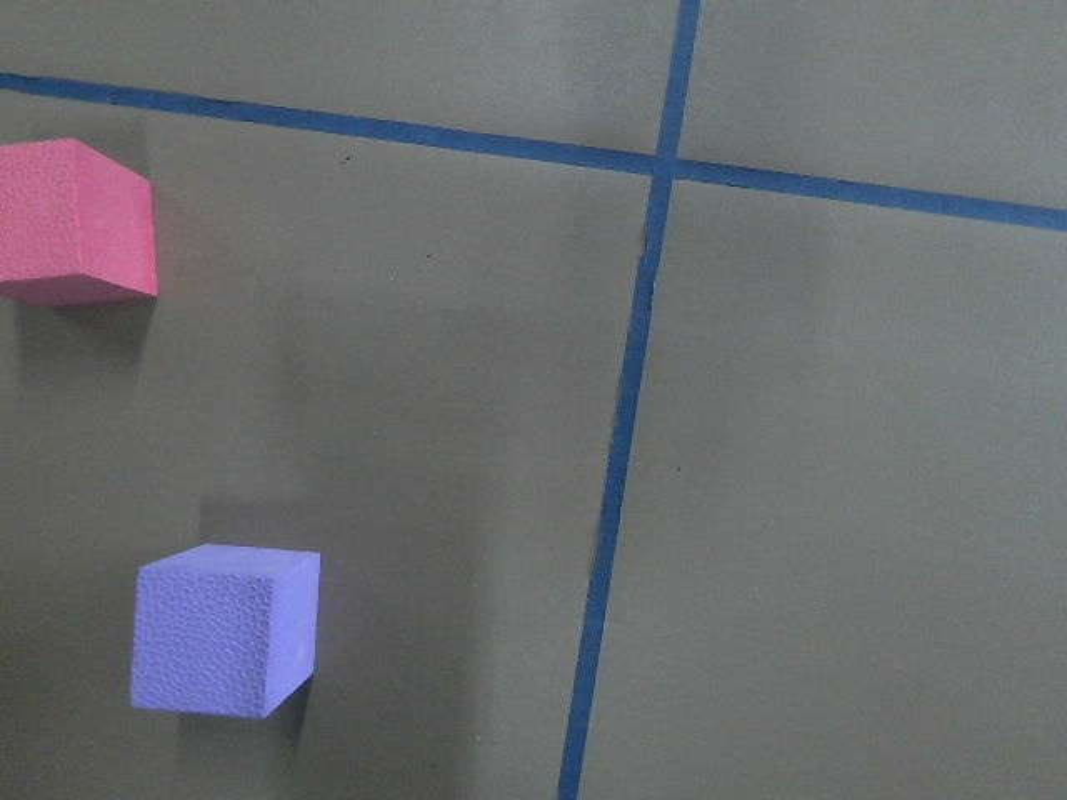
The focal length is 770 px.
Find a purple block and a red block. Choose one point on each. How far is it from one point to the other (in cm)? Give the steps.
Purple block: at (224, 630), depth ≈ 32.9 cm
Red block: at (70, 220), depth ≈ 34.0 cm
Gap across the image ≈ 19.2 cm
Depth gap = 34.0 - 32.9 = 1.1 cm
Distance = sqrt(gap across the image^2 + depth gap^2) = sqrt(19.2^2 + 1.1^2) = 19.2 cm
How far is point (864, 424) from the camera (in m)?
0.376
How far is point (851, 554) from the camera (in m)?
0.376
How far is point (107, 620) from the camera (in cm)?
39.5
